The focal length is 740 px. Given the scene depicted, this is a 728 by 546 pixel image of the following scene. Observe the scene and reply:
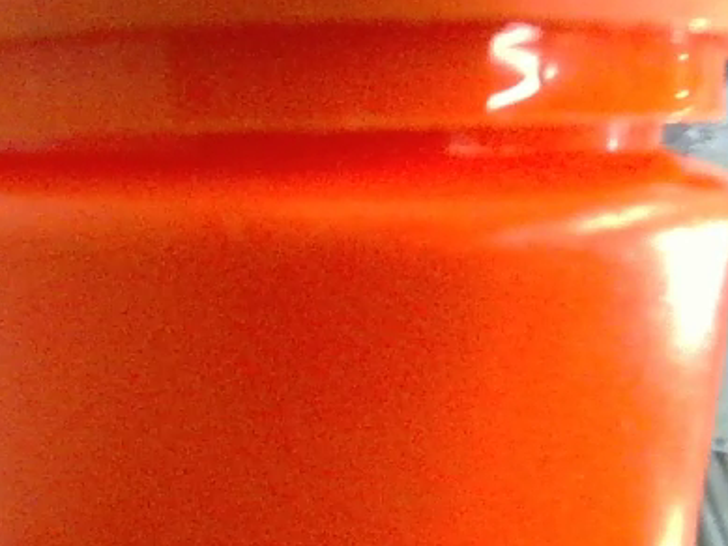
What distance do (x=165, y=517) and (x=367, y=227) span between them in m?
0.023

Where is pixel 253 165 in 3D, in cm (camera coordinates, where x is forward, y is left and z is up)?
(4.6, 0.7, 0.7)

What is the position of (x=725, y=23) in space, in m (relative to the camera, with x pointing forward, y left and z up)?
(0.054, -0.025, 0.017)

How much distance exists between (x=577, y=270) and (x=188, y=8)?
0.028m

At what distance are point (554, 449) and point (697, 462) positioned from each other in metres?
0.015

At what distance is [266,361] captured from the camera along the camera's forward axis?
4.4 centimetres

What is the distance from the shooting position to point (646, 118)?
5.3cm

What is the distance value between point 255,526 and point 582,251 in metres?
0.027

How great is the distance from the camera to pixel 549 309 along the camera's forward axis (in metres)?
0.046

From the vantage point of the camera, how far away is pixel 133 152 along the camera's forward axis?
46 mm

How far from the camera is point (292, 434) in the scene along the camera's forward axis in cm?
4.5

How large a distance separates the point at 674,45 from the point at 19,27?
0.141ft

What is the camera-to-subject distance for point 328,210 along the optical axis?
0.044 m

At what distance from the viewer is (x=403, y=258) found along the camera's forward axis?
0.144 ft

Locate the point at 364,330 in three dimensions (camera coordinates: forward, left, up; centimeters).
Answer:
(4.4, 0.0, -0.3)

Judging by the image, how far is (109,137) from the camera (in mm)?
47

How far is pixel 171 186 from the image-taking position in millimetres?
44
